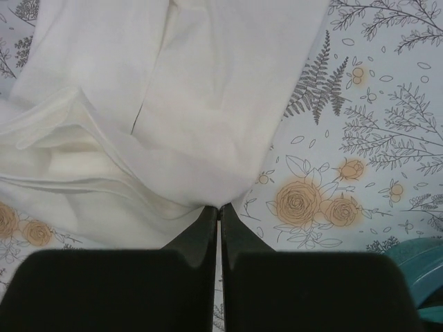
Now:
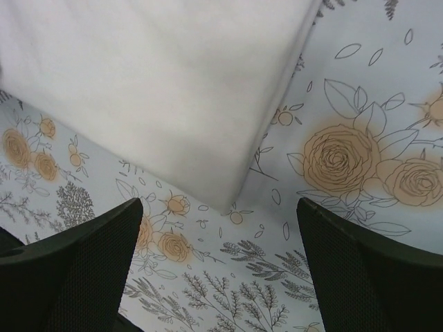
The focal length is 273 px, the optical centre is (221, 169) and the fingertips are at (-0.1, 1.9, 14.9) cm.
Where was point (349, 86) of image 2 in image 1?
[300, 159]
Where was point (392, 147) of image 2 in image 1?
[326, 193]
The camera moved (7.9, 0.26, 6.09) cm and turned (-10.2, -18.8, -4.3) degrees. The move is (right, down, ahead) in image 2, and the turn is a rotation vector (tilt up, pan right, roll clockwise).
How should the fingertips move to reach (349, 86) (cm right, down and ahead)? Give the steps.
Match in image 1: (300, 159)
Lens distortion: small
Without the rotation = (300, 159) rotated by (10.2, 18.8, 4.3) degrees = (418, 114)
Disparity in x = 418 − 349 = 69 px
Pixels from centre = 418 − 221 = 197 px
Depth = (focal length × move right − pixels from centre × move ahead) ÷ disparity = (273 × 7.9 − 197 × 6.09) ÷ 69 = (2156.7 − 1199.73) ÷ 69 = 956.97 ÷ 69 = 13.9 cm
Right of the camera = (x − centre x) × depth ÷ focal length = (349 − 221) × 13.9 ÷ 273 = 6.5 cm
Down from the camera = (y − centre y) × depth ÷ focal length = (86 − 169) × 13.9 ÷ 273 = -4.2 cm
From the fingertips = (right, down, depth) − fingertips = (6.5, -4.2, 13.9) − (-0.1, 1.9, 14.9) = (6.6, -6.1, -1.0) cm
Between the fingers? no
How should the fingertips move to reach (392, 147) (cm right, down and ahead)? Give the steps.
Match in image 1: (326, 193)
Lens distortion: small
Without the rotation = (326, 193) rotated by (10.2, 18.8, 4.3) degrees = (448, 157)
Disparity in x = 448 − 392 = 56 px
Pixels from centre = 448 − 221 = 227 px
Depth = (focal length × move right − pixels from centre × move ahead) ÷ disparity = (273 × 7.9 − 227 × 6.09) ÷ 56 = (2156.7 − 1382.43) ÷ 56 = 774.27 ÷ 56 = 13.8 cm
Right of the camera = (x − centre x) × depth ÷ focal length = (392 − 221) × 13.8 ÷ 273 = 8.6 cm
Down from the camera = (y − centre y) × depth ÷ focal length = (147 − 169) × 13.8 ÷ 273 = -1.1 cm
From the fingertips = (right, down, depth) − fingertips = (8.6, -1.1, 13.8) − (-0.1, 1.9, 14.9) = (8.7, -3.0, -1.1) cm
Between the fingers? no
